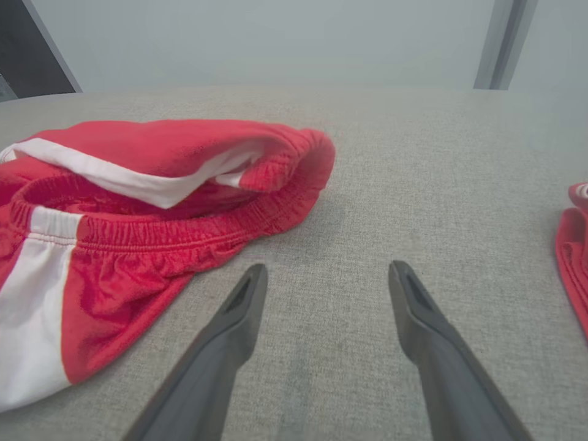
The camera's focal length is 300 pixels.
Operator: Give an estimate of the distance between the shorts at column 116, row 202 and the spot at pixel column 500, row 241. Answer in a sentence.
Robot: My estimate is 22.2 centimeters.
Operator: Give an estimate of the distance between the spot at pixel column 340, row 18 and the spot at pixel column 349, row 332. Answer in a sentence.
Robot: My estimate is 59.5 centimeters.
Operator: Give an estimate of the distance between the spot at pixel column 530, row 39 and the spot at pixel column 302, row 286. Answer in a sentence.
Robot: My estimate is 62.4 centimeters.
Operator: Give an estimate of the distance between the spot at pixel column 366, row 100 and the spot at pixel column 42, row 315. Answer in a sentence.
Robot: My estimate is 30.9 centimeters.
